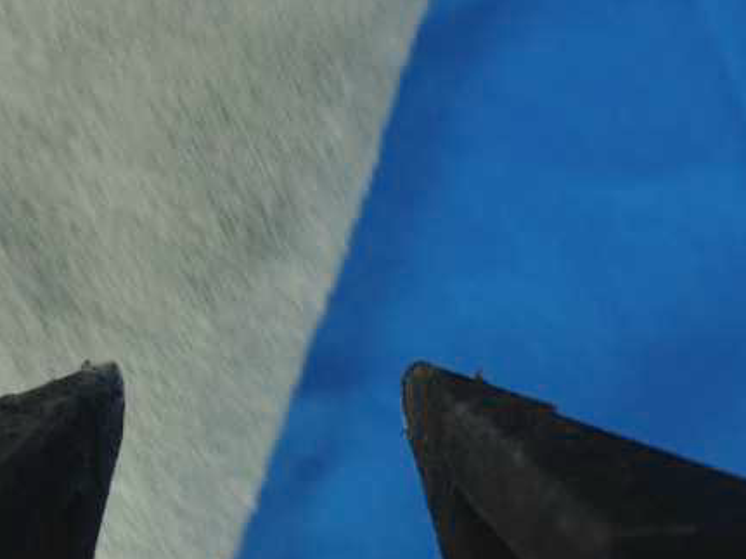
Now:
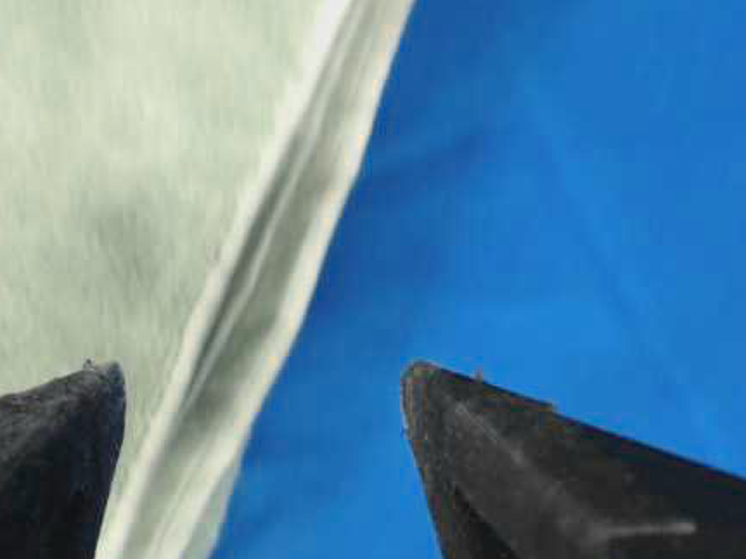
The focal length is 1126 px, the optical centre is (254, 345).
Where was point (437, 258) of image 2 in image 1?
[521, 119]
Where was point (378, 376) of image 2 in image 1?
[448, 280]
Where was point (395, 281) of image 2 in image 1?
[468, 152]
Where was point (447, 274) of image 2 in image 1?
[534, 140]
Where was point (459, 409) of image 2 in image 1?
on the gripper
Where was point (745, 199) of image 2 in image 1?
out of view
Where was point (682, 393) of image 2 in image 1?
out of view
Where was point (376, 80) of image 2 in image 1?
out of view
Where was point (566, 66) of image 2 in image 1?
out of view
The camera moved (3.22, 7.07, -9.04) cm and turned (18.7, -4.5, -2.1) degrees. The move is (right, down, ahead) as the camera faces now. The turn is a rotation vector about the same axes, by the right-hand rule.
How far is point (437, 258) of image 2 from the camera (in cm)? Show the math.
Match in image 1: (521, 119)
Lens distortion: small
Without the rotation = (521, 119) rotated by (-18.7, 4.5, 2.1) degrees = (615, 501)
Shift in y = 501 - 258 = 243 px
Pixels from centre = 501 - 345 = 156 px
Depth = (focal length * move down - pixels from centre * move ahead) / shift = (1126 * 7.07 - 156 * (-9.04)) / 243 = (7960.82 - (-1410.24)) / 243 = 9371.06 / 243 = 38.6 cm
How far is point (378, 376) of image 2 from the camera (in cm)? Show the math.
Match in image 1: (448, 280)
Lens distortion: small
Without the rotation = (448, 280) rotated by (-18.7, 4.5, 2.1) degrees = (546, 667)
Shift in y = 667 - 376 = 291 px
Pixels from centre = 667 - 345 = 322 px
Depth = (focal length * move down - pixels from centre * move ahead) / shift = (1126 * 7.07 - 322 * (-9.04)) / 291 = (7960.82 - (-2910.88)) / 291 = 10871.7 / 291 = 37.4 cm
